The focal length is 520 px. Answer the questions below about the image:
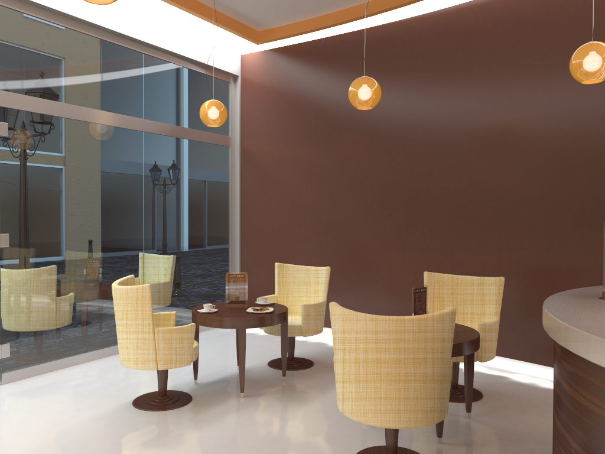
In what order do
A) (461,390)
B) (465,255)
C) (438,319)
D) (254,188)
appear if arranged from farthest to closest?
(254,188), (465,255), (461,390), (438,319)

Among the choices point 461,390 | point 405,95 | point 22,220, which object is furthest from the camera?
point 405,95

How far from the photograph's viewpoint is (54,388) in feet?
15.2

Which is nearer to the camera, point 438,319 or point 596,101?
point 438,319

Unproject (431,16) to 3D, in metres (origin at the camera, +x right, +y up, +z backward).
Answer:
(1.43, 2.34, -5.82)

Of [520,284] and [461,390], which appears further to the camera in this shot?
[520,284]

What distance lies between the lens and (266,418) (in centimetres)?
395

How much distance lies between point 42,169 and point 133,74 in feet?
5.23

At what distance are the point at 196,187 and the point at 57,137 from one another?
1.99 metres

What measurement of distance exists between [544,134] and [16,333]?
5.28 meters

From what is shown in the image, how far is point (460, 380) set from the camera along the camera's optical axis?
4.89 m

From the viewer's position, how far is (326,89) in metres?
6.66

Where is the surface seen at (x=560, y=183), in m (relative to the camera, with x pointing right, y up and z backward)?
(2.41, 0.40, -4.88)

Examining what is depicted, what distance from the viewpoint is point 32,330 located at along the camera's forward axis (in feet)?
16.3

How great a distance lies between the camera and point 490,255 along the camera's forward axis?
213 inches

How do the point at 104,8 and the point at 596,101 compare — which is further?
the point at 104,8

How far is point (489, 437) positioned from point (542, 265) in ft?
6.70

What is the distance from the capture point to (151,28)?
237 inches

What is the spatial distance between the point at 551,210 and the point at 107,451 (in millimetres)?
4254

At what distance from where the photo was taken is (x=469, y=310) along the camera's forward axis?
476 cm

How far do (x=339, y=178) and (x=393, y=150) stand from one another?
80cm

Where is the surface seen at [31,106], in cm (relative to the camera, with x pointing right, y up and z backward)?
(-254, 113, -491)

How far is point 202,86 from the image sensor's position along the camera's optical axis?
271 inches
